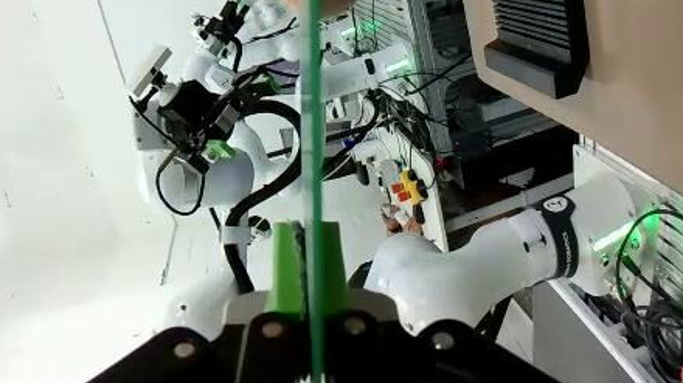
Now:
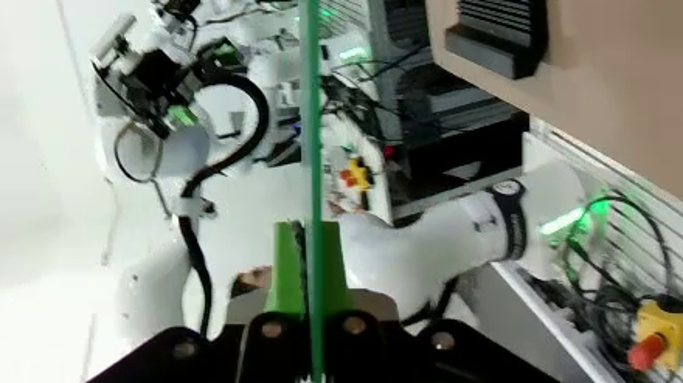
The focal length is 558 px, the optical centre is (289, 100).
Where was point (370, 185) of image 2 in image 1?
[422, 198]
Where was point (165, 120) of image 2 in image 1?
[203, 154]
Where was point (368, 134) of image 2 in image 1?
[418, 146]
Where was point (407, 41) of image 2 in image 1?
[453, 50]
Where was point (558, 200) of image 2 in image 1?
[608, 215]
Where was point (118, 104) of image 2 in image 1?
[158, 137]
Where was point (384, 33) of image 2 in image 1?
[428, 44]
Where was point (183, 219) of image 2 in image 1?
[230, 247]
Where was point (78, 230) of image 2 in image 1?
[133, 250]
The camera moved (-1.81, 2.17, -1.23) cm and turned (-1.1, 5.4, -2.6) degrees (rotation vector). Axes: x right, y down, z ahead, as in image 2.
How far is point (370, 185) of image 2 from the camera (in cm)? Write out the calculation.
Match in image 1: (422, 198)
Lens distortion: small
With the camera's turn undone = (422, 198) rotated by (1.1, -5.4, 2.6) degrees = (363, 190)
Shift in x = 363 - 370 = -7 px, too small to triangulate
Estimated depth ≈ 200.9 cm
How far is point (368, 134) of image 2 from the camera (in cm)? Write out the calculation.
Match in image 1: (418, 146)
Lens distortion: small
With the camera's turn undone = (418, 146) rotated by (1.1, -5.4, 2.6) degrees = (362, 139)
Shift in x = 362 - 368 = -6 px, too small to triangulate
Estimated depth ≈ 200.5 cm
